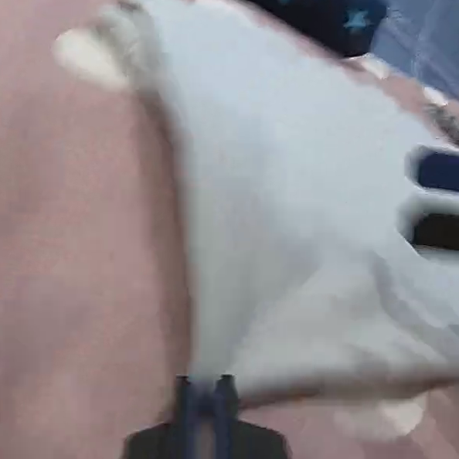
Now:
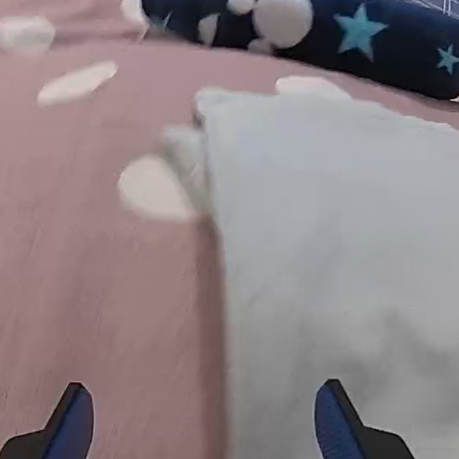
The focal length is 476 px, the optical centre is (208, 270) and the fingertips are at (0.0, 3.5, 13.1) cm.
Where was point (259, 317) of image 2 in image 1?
[217, 186]
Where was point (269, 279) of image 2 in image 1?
[221, 154]
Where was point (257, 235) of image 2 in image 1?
[206, 114]
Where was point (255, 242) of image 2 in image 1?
[205, 119]
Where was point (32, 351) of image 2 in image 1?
out of view
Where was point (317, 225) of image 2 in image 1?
[252, 120]
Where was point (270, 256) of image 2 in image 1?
[219, 135]
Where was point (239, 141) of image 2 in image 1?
[169, 29]
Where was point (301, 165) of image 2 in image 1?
[224, 64]
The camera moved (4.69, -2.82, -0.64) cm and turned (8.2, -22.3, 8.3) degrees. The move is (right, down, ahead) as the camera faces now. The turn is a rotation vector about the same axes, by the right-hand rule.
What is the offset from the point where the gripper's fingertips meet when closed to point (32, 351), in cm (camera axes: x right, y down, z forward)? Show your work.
Match in image 1: out of view, so can't triangulate
Depth by eye ~ 17.3 cm
Right of the camera ~ -6.8 cm
Down from the camera ~ 3.1 cm
Offset = (right, down, depth) - fingertips = (-6.8, 3.1, 17.3) - (0.0, 3.5, 13.1) = (-6.8, -0.4, 4.2) cm
Is that point where the fingertips would close? no
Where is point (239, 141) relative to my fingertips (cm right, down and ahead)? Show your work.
Match in image 1: (169, 29)
Lens distortion: too large to triangulate
Depth by eye ~ 27.3 cm
Right of the camera ~ 1.8 cm
Down from the camera ~ -7.7 cm
Offset = (right, down, depth) - fingertips = (1.8, -7.7, 27.3) - (0.0, 3.5, 13.1) = (1.8, -11.2, 14.2) cm
Is that point where the fingertips would close? no
